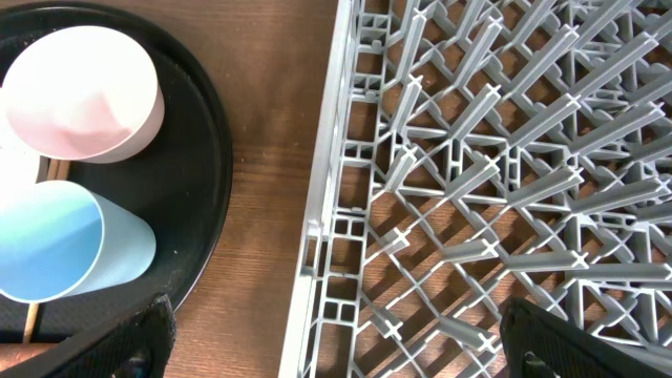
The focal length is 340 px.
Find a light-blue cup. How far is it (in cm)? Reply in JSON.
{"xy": [78, 246], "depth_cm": 26.9}
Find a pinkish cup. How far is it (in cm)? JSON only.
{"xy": [82, 96], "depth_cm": 32.2}
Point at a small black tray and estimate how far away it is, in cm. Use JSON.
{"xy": [169, 184], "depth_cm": 31.1}
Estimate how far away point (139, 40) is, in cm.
34.5
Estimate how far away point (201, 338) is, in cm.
28.1
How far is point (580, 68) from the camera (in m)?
0.32
